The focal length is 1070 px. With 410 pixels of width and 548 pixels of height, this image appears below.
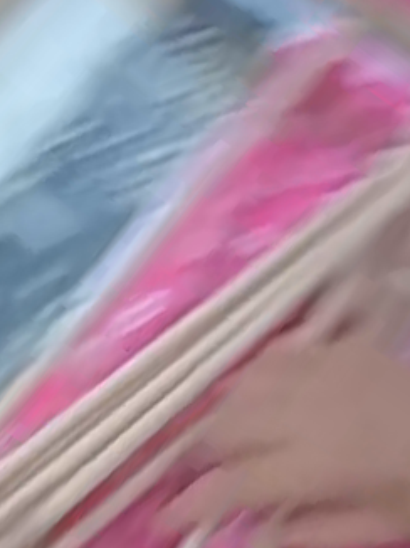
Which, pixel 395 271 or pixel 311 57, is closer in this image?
pixel 395 271

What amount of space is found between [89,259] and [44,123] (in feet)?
0.30

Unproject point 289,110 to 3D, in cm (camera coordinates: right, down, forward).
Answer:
(5.0, -9.8, 62.8)

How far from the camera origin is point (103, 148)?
0.63 meters

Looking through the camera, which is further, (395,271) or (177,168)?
(177,168)

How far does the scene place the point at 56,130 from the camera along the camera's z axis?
634 millimetres

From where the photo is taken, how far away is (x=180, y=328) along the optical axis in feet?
1.83

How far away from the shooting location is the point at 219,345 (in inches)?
21.86

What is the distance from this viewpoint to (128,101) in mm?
638

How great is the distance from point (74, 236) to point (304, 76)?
0.17 metres

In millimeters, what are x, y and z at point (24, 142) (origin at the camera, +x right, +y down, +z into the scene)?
(-105, -78, 636)

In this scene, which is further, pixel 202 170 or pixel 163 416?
pixel 202 170

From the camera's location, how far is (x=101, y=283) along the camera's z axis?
1.955 ft

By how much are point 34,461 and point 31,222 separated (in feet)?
0.49

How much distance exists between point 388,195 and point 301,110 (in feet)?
0.30

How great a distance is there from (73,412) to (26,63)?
21.7 centimetres

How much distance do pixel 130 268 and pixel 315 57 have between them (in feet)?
0.55

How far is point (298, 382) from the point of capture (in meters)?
0.49

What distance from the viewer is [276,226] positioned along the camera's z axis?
60.1 cm

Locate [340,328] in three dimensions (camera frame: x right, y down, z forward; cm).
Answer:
(7.1, 2.9, 55.6)

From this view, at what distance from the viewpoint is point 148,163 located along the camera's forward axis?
627mm
